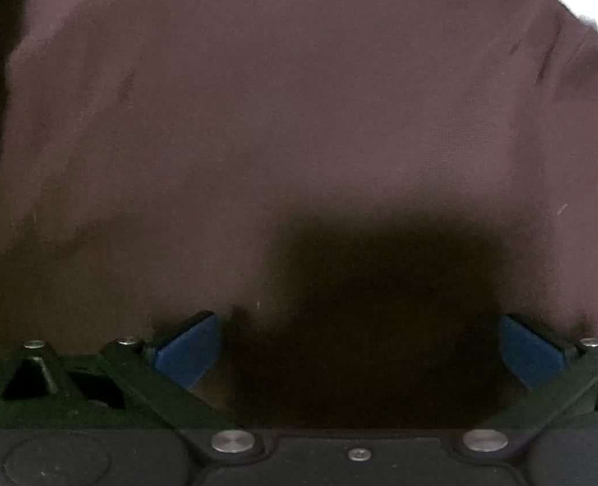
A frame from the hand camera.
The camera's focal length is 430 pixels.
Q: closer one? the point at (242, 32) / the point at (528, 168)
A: The point at (528, 168)
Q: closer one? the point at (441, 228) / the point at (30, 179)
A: The point at (441, 228)
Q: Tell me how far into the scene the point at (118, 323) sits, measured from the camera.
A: About 185 millimeters
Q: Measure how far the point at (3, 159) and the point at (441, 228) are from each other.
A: About 244 millimeters
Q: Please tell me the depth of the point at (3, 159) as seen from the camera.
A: About 210 millimeters
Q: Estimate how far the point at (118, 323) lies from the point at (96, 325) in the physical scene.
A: About 13 millimeters
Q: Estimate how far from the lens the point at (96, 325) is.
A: About 186 millimeters
